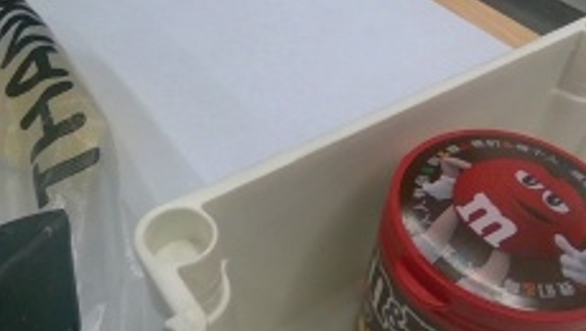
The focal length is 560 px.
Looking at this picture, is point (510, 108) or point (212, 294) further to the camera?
point (510, 108)

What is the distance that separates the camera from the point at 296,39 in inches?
13.10

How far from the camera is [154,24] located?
13.19 inches

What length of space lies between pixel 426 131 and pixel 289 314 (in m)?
0.08

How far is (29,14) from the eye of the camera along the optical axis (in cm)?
23.8

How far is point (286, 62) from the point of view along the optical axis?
0.32 m

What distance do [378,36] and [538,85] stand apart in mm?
149

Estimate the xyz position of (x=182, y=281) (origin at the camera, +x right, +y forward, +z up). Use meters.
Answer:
(-0.023, 0.115, -0.024)

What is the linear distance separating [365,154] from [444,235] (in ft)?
0.12

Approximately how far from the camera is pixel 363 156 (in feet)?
0.53

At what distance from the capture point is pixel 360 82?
1.006 ft

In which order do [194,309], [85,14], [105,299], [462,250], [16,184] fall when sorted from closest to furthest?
[194,309]
[462,250]
[105,299]
[16,184]
[85,14]

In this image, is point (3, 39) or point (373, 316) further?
point (3, 39)

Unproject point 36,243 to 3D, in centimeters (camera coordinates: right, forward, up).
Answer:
(-3.3, 7.0, -1.0)

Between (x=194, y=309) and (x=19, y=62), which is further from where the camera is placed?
(x=19, y=62)

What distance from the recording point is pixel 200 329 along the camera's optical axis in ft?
0.35

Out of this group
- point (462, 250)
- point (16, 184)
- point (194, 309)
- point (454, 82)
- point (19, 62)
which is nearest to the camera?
point (194, 309)

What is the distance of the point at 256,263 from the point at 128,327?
39 millimetres

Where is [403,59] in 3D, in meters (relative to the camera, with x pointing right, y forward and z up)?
(0.064, 0.324, 0.061)

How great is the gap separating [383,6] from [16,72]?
0.768 feet

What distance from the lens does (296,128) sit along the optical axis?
277 millimetres

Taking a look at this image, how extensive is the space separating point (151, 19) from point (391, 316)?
0.836 ft

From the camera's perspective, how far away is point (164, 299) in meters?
0.11
